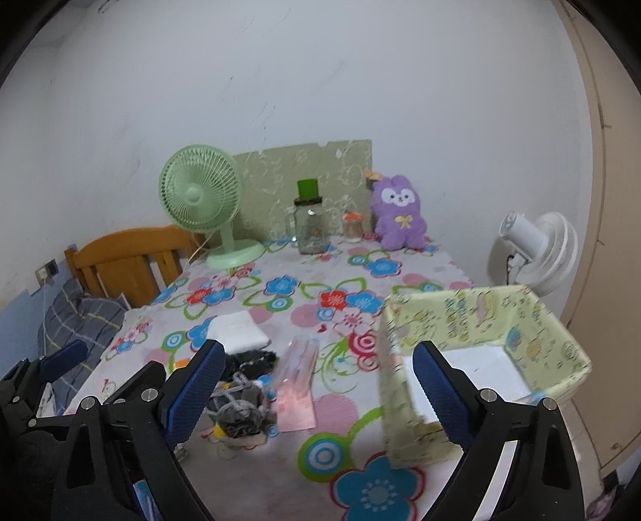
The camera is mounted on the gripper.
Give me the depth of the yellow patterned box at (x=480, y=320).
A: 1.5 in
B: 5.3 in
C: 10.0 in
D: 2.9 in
C
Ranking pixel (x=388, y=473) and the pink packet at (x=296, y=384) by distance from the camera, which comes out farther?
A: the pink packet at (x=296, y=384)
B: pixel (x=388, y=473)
A
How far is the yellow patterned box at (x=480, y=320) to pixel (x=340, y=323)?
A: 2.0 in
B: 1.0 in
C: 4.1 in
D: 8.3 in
D
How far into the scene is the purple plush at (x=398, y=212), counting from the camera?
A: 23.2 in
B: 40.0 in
A
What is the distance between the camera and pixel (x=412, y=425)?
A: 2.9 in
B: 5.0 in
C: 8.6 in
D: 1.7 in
B
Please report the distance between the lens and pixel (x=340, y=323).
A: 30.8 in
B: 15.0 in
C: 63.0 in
B
